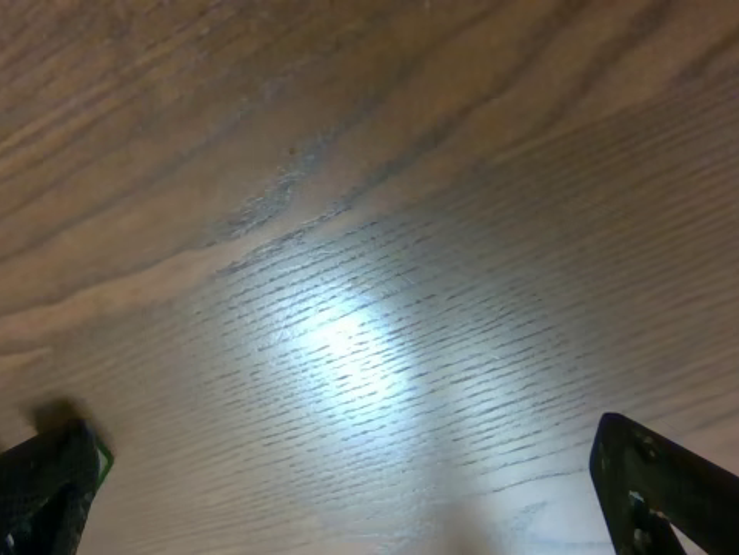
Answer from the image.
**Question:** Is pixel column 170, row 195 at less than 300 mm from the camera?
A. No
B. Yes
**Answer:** B.

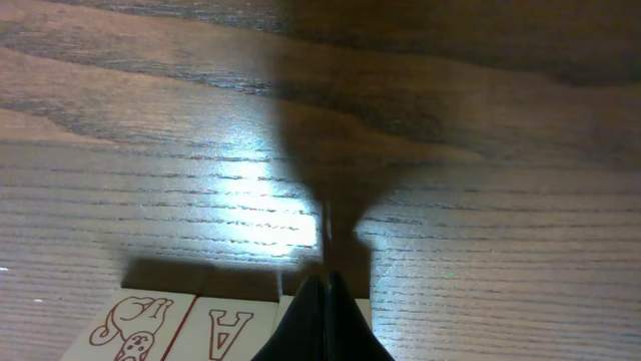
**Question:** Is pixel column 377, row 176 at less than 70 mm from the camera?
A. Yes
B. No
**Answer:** B.

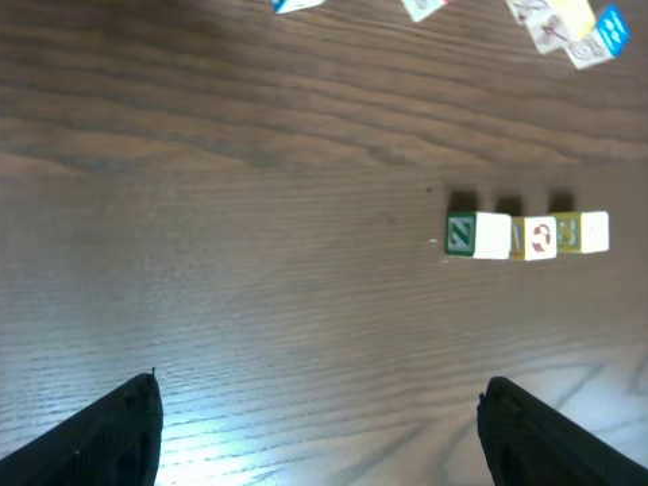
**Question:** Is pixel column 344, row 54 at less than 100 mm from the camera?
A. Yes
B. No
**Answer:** B.

